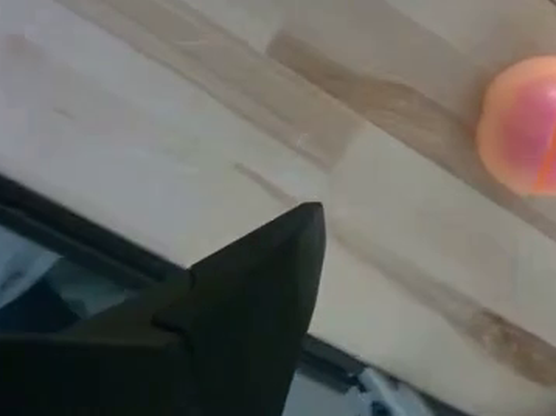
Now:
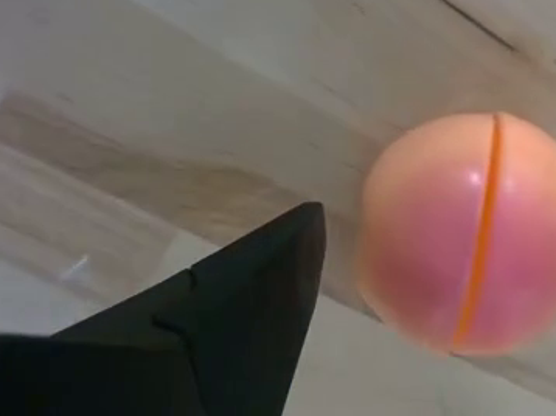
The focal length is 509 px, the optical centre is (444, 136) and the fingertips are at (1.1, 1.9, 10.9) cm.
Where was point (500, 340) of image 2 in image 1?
out of view
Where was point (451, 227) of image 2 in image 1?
[542, 113]
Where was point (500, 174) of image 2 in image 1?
out of view
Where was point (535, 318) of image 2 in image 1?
out of view
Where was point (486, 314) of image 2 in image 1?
out of view
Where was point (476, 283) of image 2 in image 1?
[554, 147]
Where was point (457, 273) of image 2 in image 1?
[543, 140]
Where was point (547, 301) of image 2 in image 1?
out of view
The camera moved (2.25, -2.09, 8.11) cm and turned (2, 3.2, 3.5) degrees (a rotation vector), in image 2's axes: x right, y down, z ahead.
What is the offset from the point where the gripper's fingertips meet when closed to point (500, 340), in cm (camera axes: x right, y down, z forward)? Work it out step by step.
In image 1: out of view, so can't triangulate
Depth ≈ 10.9 cm
Right of the camera = (x - centre x) * depth / focal length = (500 - 444) * 10.9 / 509 = 1.2 cm
Down from the camera = (y - centre y) * depth / focal length = (340 - 136) * 10.9 / 509 = 4.4 cm
Offset = (right, down, depth) - fingertips = (1.2, 4.4, 10.9) - (1.1, 1.9, 10.9) = (0.1, 2.5, 0.0) cm
Between the fingers? no
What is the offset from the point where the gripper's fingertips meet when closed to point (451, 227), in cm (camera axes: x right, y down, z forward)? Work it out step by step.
In image 1: (542, 113)
Lens distortion: small
Without the rotation = (542, 113) rotated by (-2, -3.2, -3.5) degrees = (512, 126)
Disparity in y = 126 - 227 = -101 px
Pixels from centre = 126 - 136 = -10 px
Depth = (focal length * move down - pixels from centre * move ahead) / disparity = (509 * (-2.09) - (-10) * 8.11) / (-101) = (-1063.81 - (-81.1)) / (-101) = -982.71 / (-101) = 9.7 cm
Right of the camera = (x - centre x) * depth / focal length = (451 - 444) * 9.7 / 509 = 0.1 cm
Down from the camera = (y - centre y) * depth / focal length = (227 - 136) * 9.7 / 509 = 1.7 cm
Offset = (right, down, depth) - fingertips = (0.1, 1.7, 9.7) - (1.1, 1.9, 10.9) = (-1.0, -0.2, -1.2) cm
Between the fingers? yes
